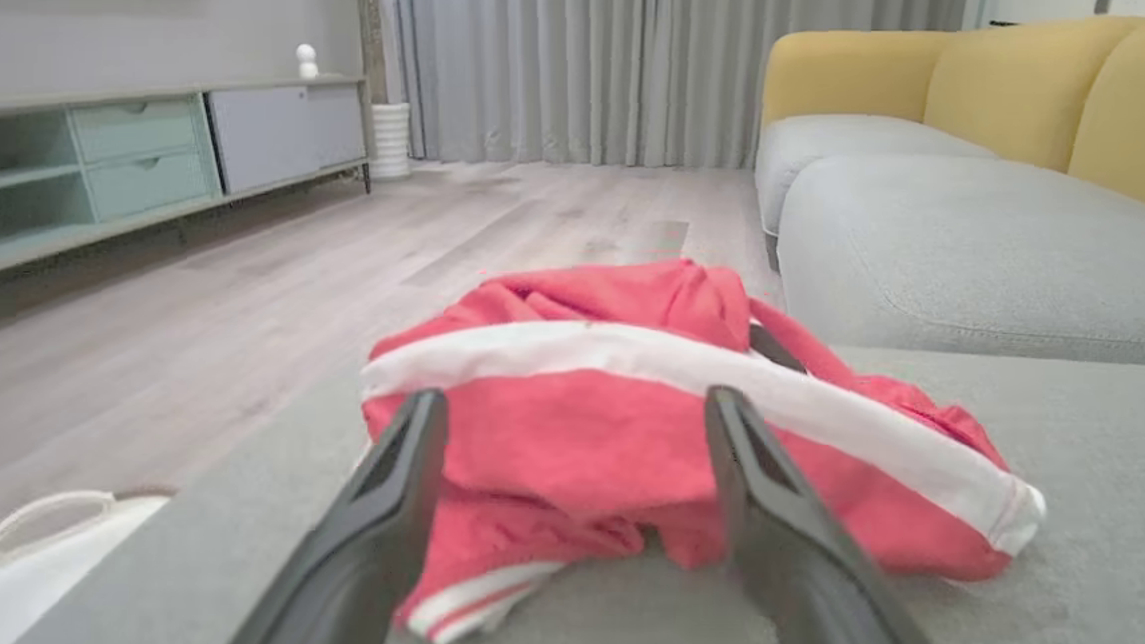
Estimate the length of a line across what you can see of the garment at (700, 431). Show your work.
Physical size ≈ 11.7 cm
Endpoints: (679, 258), (716, 562)
Size in the image = √((716 − 679)² + (562 − 258)²) = 306 px
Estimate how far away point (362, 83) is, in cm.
276.5
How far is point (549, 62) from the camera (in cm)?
358.9
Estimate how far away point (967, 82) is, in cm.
204.3
